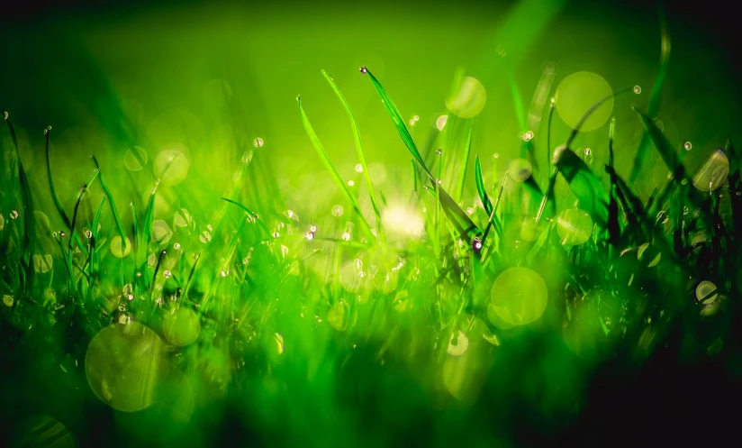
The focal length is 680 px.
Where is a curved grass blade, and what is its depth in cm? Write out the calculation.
Position in the image: (654, 92)
Edge pixels: (632, 184), (661, 4)
Span in pixels = √((661 - 632)² + (184 - 4)²) = 182 px
Physical span ≈ 3.5 cm
Depth = focal length · physical span / span in pixels = 680 · 3.5 / 182 = 13.1 cm
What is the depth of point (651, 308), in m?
0.109
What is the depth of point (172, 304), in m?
0.115
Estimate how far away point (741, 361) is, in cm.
10.3
